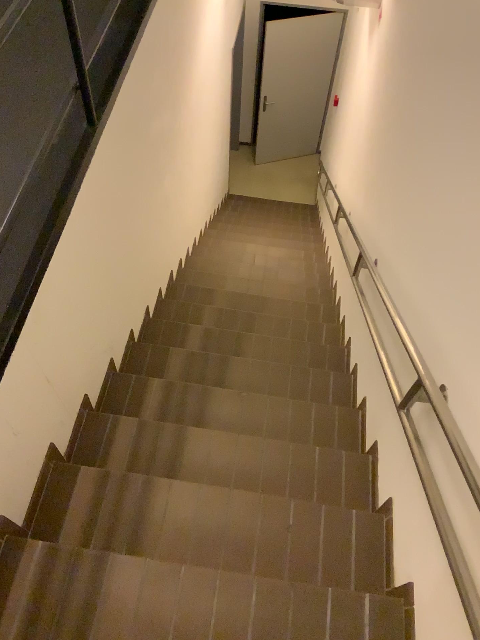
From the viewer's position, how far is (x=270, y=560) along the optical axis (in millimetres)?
1712

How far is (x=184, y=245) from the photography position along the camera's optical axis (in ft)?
13.6

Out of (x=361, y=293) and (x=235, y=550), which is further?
(x=361, y=293)

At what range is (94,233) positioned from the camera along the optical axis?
78.5 inches

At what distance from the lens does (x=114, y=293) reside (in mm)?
2393

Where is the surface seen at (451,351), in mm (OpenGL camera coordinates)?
(575, -85, -1451)

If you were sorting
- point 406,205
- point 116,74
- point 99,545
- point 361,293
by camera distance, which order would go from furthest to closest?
point 361,293 → point 406,205 → point 116,74 → point 99,545

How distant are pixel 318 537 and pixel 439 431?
604 millimetres

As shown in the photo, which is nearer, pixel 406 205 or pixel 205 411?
pixel 406 205

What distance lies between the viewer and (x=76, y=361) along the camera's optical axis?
77.6 inches

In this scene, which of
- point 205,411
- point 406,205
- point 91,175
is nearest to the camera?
point 91,175

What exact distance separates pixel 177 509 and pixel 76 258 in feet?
3.03

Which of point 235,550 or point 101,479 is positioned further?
point 101,479

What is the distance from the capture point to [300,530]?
1783 mm

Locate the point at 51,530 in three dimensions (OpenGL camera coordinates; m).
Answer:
(-0.61, -0.68, -1.74)

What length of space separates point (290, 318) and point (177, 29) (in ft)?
5.92

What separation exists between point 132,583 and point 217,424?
2.93 ft

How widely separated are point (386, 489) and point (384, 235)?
1191 millimetres

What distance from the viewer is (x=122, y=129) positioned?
7.14 ft

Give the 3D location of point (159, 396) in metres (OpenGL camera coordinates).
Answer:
(-0.37, -0.35, -2.44)

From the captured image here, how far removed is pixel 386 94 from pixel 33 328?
2299mm

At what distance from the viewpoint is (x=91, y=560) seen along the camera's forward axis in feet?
5.01

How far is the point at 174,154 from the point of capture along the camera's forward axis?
10.7 ft
